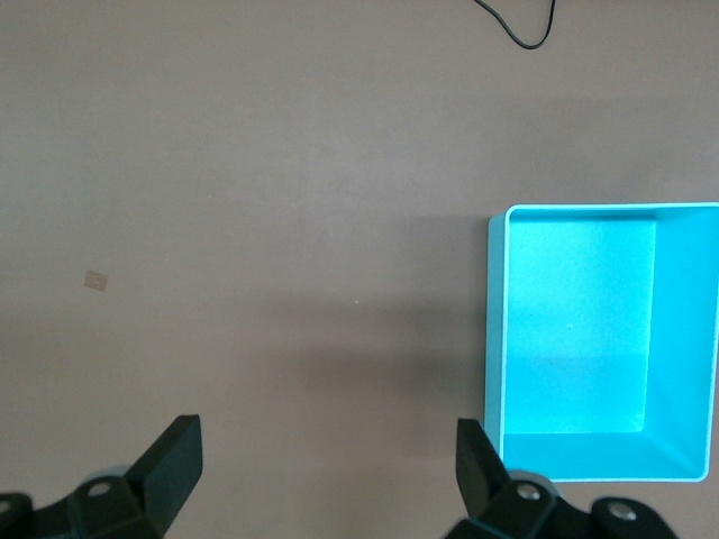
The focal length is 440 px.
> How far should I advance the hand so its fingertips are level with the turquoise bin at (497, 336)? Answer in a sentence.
Moving straight along its axis, the tool tip reaches the level of the turquoise bin at (497, 336) after 343 mm.
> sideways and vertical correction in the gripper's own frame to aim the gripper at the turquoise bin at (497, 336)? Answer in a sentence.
To center the turquoise bin at (497, 336) on the tool axis, the gripper moves 173 mm to the right and 57 mm down.
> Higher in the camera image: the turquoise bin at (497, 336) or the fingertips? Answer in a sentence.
In the camera image, the turquoise bin at (497, 336) appears higher than the fingertips.
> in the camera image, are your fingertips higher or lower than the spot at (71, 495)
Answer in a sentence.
The fingertips are higher in the camera image.
